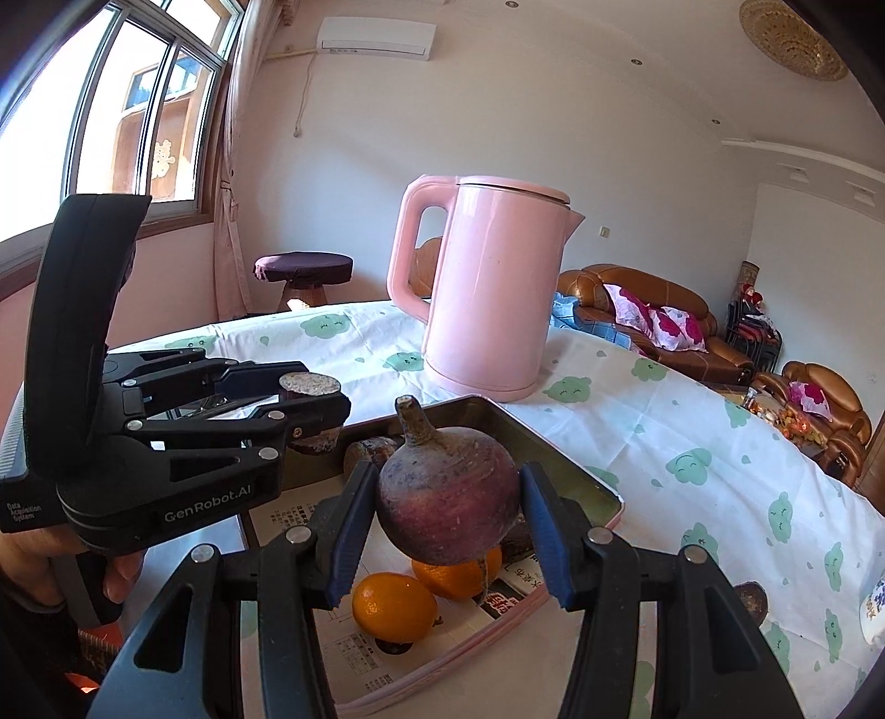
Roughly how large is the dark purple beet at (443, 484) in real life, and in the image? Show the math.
Real size ≈ 4.5 cm
Endpoints: (381, 471), (519, 501)
Size in the image = √((519 − 381)² + (501 − 471)²) = 141 px
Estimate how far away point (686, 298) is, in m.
2.607
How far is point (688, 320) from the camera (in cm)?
237.8
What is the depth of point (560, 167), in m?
2.155
